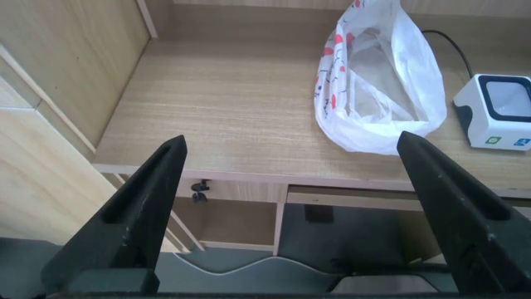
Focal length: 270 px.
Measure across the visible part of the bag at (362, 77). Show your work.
Real size: about 20.6 cm
Edge pixels: (317, 77), (442, 77)
Apparent size = 442 - 317 = 125 px
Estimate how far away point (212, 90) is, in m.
0.512
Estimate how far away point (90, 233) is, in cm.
7.5
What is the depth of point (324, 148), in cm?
44.9
